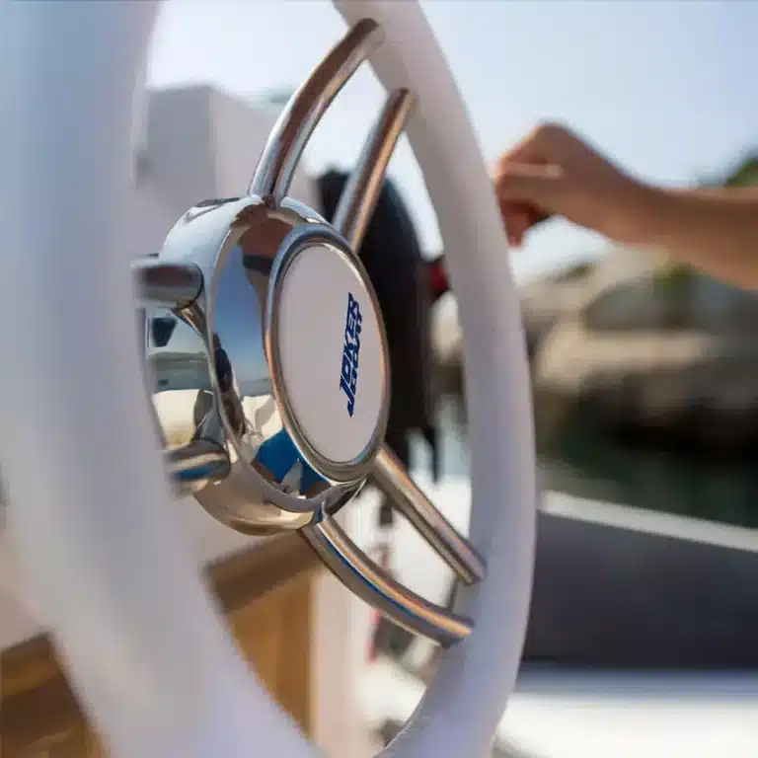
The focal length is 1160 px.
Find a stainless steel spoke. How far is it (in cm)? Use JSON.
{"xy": [310, 110], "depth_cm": 38.6}
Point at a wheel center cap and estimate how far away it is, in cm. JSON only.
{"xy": [329, 357], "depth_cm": 35.8}
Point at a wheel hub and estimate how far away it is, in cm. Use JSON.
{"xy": [270, 363], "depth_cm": 33.5}
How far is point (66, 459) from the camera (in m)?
0.261
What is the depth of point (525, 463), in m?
0.459
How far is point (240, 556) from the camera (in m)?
0.546
